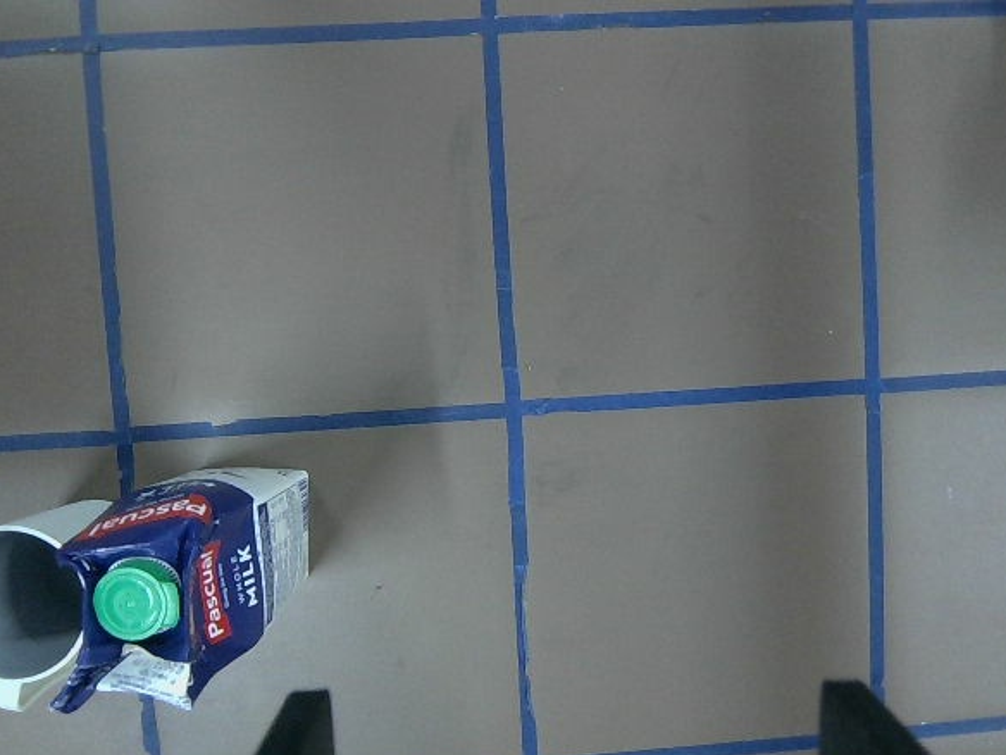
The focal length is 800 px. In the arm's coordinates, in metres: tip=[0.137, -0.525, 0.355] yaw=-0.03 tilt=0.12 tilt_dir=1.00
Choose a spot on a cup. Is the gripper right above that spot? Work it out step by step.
Cup: pixel (19, 604)
Going straight down, the gripper lands at: (499, 497)
Offset right in the image ~ -0.284 m
Offset up in the image ~ -0.051 m
Image right, in the arm's axes = (cos(yaw), sin(yaw)) = (cos(-0.03), sin(-0.03)) = (1.000, -0.030)
Image up, in the arm's axes = (-sin(yaw), cos(yaw)) = (0.030, 1.000)
Move = offset right * image right + offset up * image up = -0.284 * (1.000, -0.030) + (-0.051) * (0.030, 1.000) = (-0.286, -0.042) m
Target = tip + move = (0.137, -0.525) + (-0.286, -0.042) = (-0.149, -0.567) m
Distance to move = sqrt((-0.286)**2 + (-0.042)**2) = 0.289 m
Lined up (within 0.02 m)? 0.289 >= 0.02, so no
